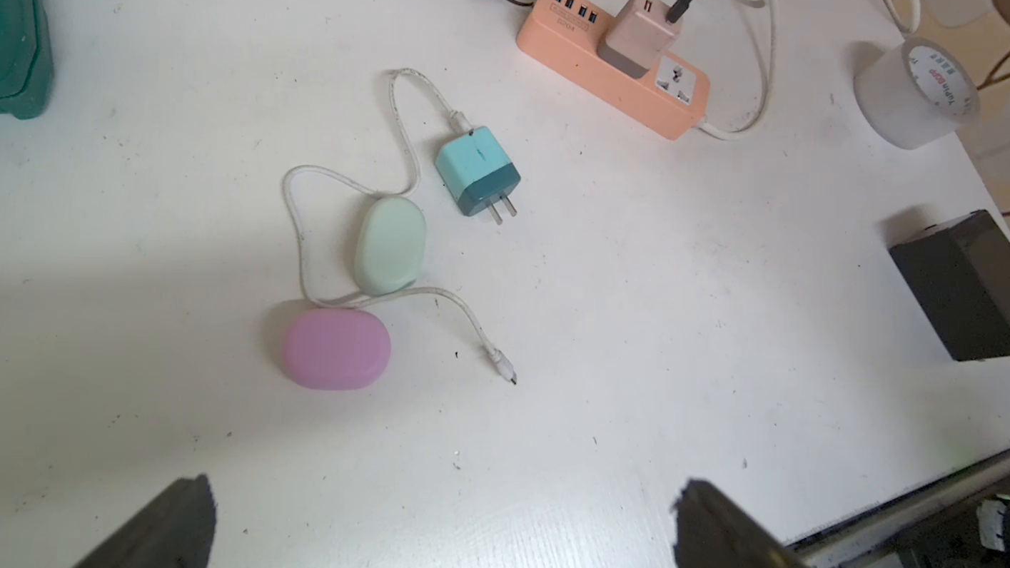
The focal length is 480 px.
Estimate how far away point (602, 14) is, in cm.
38.2
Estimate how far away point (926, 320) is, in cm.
41.1
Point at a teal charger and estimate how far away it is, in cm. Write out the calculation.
Location: (477, 170)
Edge pixels: (457, 137), (496, 204)
Apparent size = sqrt((496 - 457)^2 + (204 - 137)^2) = 78 px
Actual size: about 4.8 cm
Depth = focal length * actual size / apparent size = 480 * 4.8 / 78 = 29.5 cm
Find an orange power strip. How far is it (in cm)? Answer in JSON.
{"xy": [575, 56], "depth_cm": 37.3}
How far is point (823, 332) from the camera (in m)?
0.38
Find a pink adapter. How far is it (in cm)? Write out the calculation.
Location: (639, 34)
Edge pixels: (614, 18), (666, 52)
Apparent size = sqrt((666 - 614)^2 + (52 - 18)^2) = 62 px
Actual size: about 4.2 cm
Depth = focal length * actual size / apparent size = 480 * 4.2 / 62 = 32.5 cm
